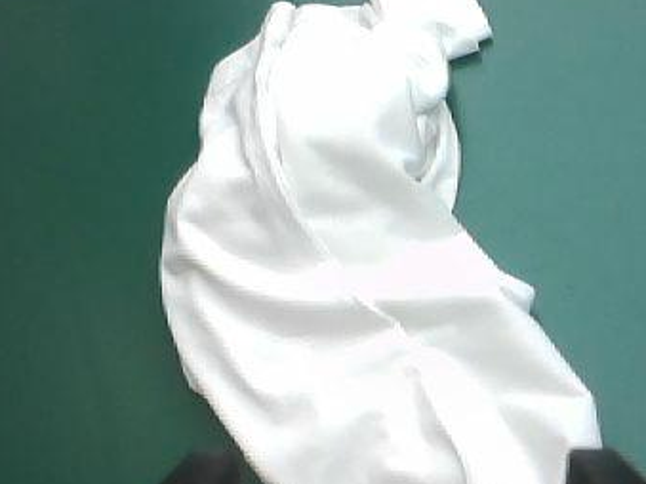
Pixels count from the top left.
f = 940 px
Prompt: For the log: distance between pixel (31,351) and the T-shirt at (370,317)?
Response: Around 20.7 cm

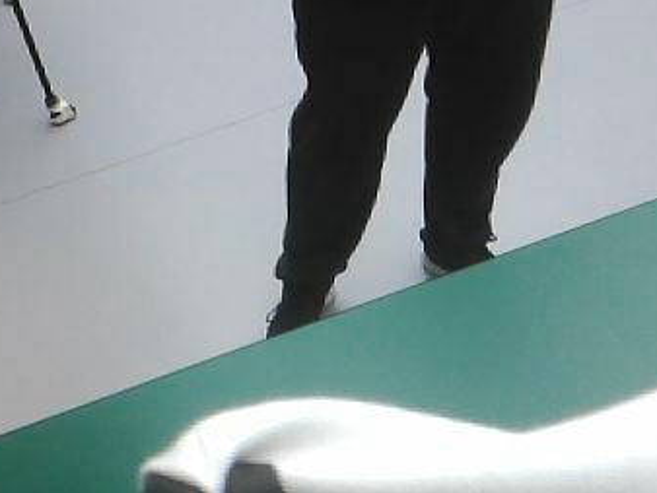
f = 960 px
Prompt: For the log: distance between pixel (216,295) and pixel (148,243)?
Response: Around 29.5 cm

